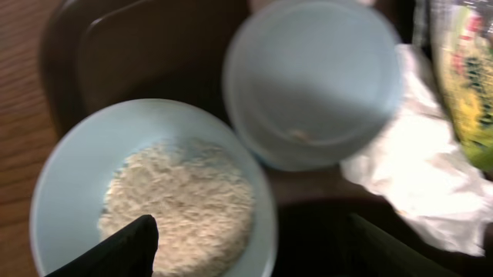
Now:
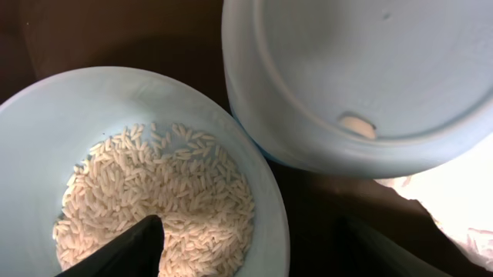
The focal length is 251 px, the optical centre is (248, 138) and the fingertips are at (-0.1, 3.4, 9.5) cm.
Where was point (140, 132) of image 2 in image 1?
[165, 145]
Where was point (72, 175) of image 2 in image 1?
[111, 179]
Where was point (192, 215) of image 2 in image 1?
[206, 209]
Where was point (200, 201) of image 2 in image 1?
[212, 198]
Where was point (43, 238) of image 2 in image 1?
[90, 227]
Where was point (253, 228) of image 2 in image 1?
[253, 219]
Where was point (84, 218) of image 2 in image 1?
[122, 211]
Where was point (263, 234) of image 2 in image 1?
[260, 225]
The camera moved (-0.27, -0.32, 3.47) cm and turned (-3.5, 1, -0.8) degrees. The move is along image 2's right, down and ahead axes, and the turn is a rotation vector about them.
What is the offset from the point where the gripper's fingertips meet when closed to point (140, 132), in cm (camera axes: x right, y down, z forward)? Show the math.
Match in image 1: (165, 145)
Lens distortion: small
Without the rotation = (165, 145) rotated by (3.5, -1, 0.8) degrees = (160, 128)
Disparity in x = 160 - 140 = 20 px
Pixels from centre = 160 - 248 = -88 px
Depth = (focal length * move right - pixels from centre * move ahead) / disparity = (251 * (-0.27) - (-88) * 3.47) / 20 = (-67.77 - (-305.36)) / 20 = 237.59 / 20 = 11.9 cm
Right of the camera = (x - centre x) * depth / focal length = (140 - 248) * 11.9 / 251 = -5.1 cm
Down from the camera = (y - centre y) * depth / focal length = (132 - 138) * 11.9 / 251 = -0.3 cm
Offset = (right, down, depth) - fingertips = (-5.1, -0.3, 11.9) - (-0.1, 3.4, 9.5) = (-5.0, -3.7, 2.4) cm
Between the fingers? no
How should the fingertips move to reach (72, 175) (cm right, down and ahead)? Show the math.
Match in image 1: (111, 179)
Lens distortion: small
Without the rotation = (111, 179) rotated by (3.5, -1, 0.8) degrees = (106, 162)
Disparity in x = 106 - 72 = 34 px
Pixels from centre = 106 - 248 = -142 px
Depth = (focal length * move right - pixels from centre * move ahead) / disparity = (251 * (-0.27) - (-142) * 3.47) / 34 = (-67.77 - (-492.74)) / 34 = 424.97 / 34 = 12.5 cm
Right of the camera = (x - centre x) * depth / focal length = (72 - 248) * 12.5 / 251 = -8.8 cm
Down from the camera = (y - centre y) * depth / focal length = (175 - 138) * 12.5 / 251 = 1.8 cm
Offset = (right, down, depth) - fingertips = (-8.8, 1.8, 12.5) - (-0.1, 3.4, 9.5) = (-8.7, -1.6, 3.0) cm
Between the fingers? no
